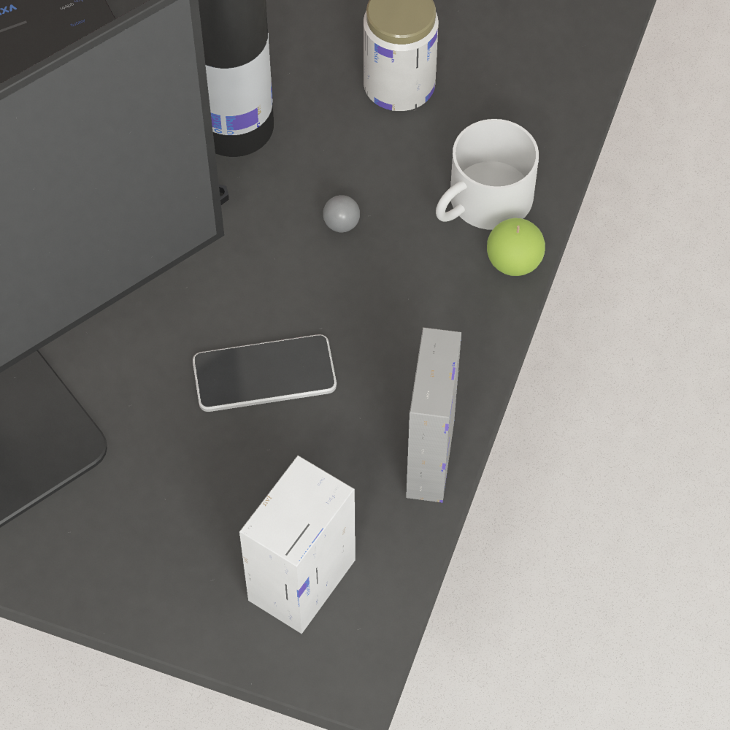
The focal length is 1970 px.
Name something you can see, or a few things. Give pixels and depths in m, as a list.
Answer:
- box (299, 544): 1.769 m
- ball (341, 213): 2.096 m

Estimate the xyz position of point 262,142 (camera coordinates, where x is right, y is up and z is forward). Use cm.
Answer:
(-11.3, 24.6, 217.8)

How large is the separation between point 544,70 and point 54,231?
0.699m

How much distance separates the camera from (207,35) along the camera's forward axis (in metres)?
2.001

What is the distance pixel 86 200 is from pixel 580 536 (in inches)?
48.23

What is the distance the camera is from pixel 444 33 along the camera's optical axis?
2.265 meters

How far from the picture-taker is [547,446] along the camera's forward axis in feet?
9.416

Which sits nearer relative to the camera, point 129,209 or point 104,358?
point 129,209

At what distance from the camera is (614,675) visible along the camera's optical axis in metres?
2.693

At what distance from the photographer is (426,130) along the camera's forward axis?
219.6 cm

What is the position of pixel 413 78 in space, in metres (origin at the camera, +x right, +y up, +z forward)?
(0.053, 0.314, 2.156)

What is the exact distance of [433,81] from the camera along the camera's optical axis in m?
2.199

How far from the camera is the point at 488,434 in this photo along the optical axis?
6.574 feet

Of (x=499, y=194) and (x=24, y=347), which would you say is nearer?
(x=24, y=347)

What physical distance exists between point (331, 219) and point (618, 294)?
3.267 feet

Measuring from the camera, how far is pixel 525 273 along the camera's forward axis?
2076 millimetres

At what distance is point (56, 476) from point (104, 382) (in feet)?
0.397

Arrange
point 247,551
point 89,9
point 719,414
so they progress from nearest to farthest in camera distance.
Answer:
point 247,551 < point 89,9 < point 719,414
